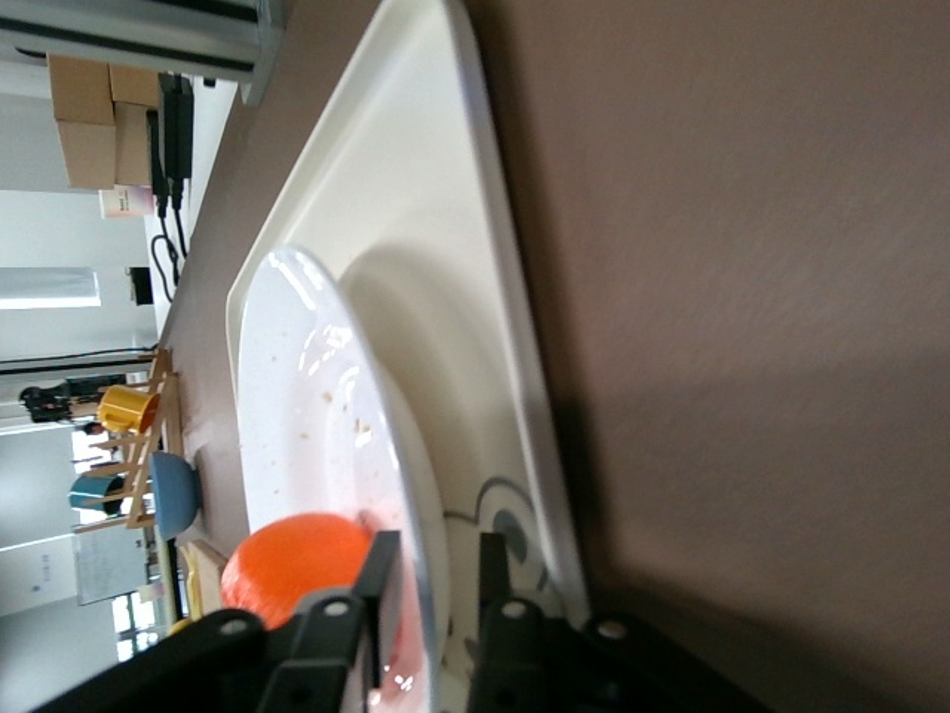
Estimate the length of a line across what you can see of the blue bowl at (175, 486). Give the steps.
True span ≈ 11.3 cm
Edge pixels: (171, 453), (181, 531)
Span in pixels = √((181 - 171)² + (531 - 453)²) = 79 px
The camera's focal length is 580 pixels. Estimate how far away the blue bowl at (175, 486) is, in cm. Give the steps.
Depth = focal length × true span / span in pixels = 580 × 11.3 / 79 = 83.0 cm
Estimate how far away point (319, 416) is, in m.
0.275
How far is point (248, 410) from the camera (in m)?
0.312
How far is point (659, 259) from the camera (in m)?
0.116
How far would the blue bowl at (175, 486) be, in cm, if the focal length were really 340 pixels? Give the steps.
Depth = focal length × true span / span in pixels = 340 × 11.3 / 79 = 48.6 cm
